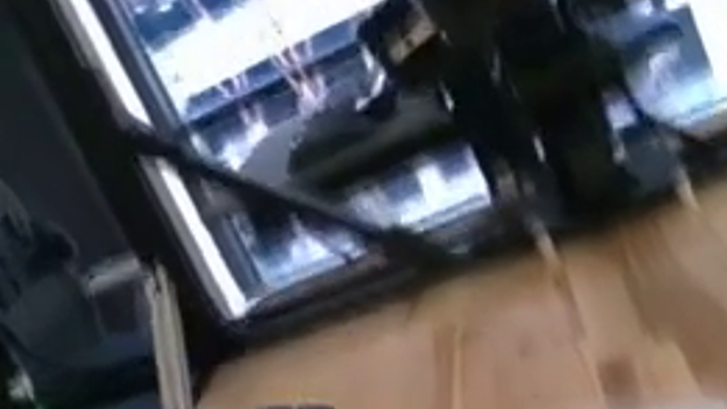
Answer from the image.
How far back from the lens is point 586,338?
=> About 23.7 in.
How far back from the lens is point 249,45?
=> About 149.0 in.
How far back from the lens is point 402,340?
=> About 28.2 in.
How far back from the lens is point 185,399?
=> About 29.8 in.
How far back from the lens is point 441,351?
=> About 26.3 in.
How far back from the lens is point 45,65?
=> About 30.0 in.
